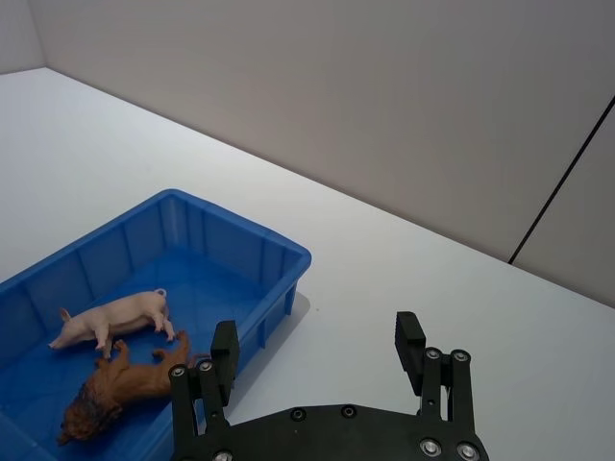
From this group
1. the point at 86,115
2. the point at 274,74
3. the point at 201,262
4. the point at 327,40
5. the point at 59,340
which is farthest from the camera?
the point at 86,115

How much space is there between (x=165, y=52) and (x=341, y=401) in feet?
1.98

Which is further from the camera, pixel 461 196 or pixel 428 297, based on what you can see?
pixel 461 196

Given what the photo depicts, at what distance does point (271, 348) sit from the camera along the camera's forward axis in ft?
1.14

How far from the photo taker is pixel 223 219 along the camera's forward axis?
378 millimetres

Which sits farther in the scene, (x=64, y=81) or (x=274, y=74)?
(x=64, y=81)

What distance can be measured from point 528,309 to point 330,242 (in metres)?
0.24

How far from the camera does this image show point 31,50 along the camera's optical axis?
77.8 centimetres

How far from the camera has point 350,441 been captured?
0.10 meters

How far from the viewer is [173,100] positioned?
67.4cm

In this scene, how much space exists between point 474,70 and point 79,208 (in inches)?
19.41

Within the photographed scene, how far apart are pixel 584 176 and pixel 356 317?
29.0 cm

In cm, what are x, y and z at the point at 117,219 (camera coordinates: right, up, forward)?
(-17.6, 1.1, 35.3)

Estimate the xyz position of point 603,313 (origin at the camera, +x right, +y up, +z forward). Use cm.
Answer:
(34.9, -9.7, 43.8)

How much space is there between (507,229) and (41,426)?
1.684 ft

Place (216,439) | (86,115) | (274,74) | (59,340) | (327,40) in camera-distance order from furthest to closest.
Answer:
1. (86,115)
2. (274,74)
3. (327,40)
4. (59,340)
5. (216,439)

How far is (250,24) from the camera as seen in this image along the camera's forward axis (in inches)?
20.59

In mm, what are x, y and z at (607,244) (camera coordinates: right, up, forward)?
(342, -15, 424)

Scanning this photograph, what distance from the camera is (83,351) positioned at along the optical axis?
0.32 metres

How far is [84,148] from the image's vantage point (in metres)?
0.58

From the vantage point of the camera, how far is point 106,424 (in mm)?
258

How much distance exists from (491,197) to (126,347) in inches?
17.00

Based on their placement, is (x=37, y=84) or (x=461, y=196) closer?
(x=461, y=196)
